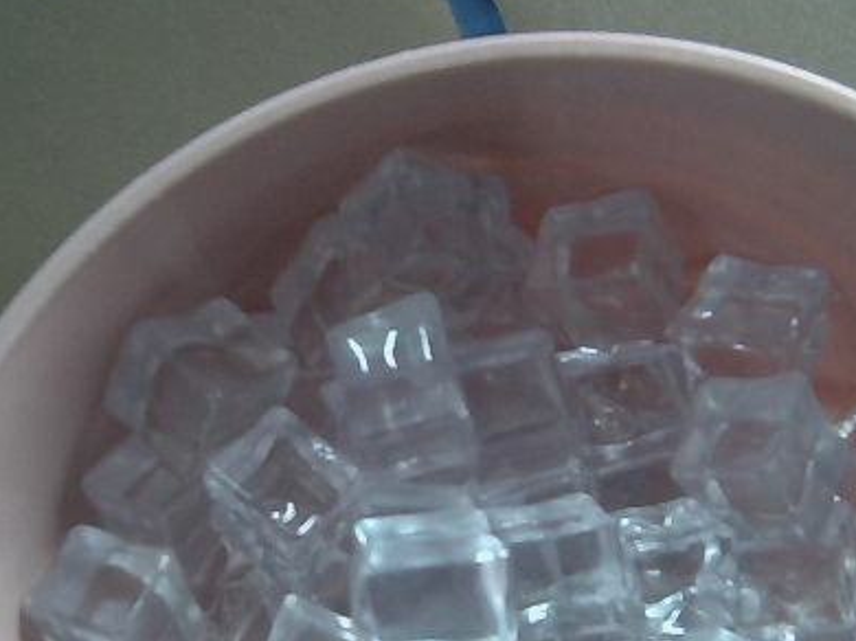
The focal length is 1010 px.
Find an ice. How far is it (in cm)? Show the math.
Pixel: (751, 321)
Edge pixels: (680, 310), (827, 325)
Size in the image = sqrt((827 - 680)^2 + (325 - 310)^2) = 148 px
Actual size ≈ 2.7 cm
Depth = focal length * actual size / size in the image = 1010 * 2.7 / 148 = 18.4 cm
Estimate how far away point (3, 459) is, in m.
0.16
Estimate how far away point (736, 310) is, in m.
0.19
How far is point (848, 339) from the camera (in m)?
0.19
